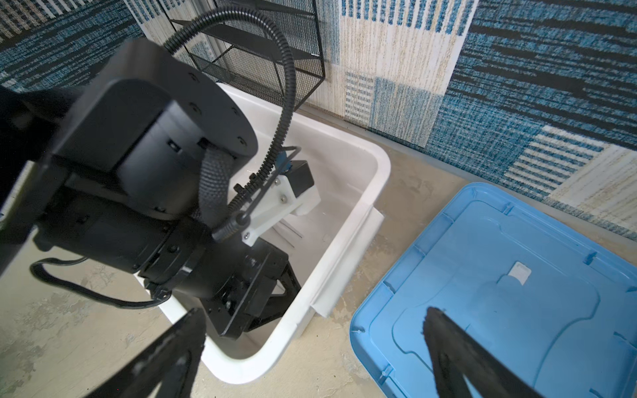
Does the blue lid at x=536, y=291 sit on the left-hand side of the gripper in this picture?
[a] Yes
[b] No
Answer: b
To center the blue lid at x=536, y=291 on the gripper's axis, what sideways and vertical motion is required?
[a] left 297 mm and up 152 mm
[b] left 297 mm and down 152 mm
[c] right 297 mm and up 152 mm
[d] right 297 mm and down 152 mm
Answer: d
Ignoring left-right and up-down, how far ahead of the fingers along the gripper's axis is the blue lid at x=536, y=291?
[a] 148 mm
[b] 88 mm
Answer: a
